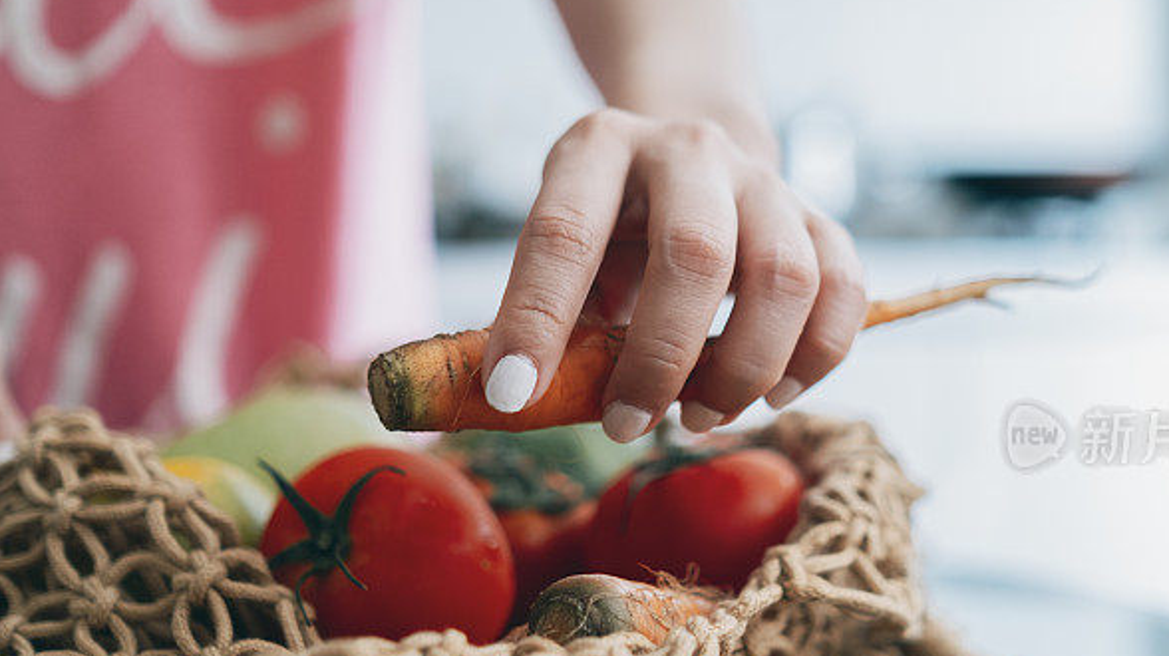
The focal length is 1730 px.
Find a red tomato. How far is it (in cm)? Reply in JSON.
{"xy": [392, 547], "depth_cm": 44.3}
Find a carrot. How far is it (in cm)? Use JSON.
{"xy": [579, 378], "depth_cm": 46.0}
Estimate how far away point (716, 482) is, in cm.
49.8
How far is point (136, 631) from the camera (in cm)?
43.7
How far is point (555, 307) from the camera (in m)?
0.43
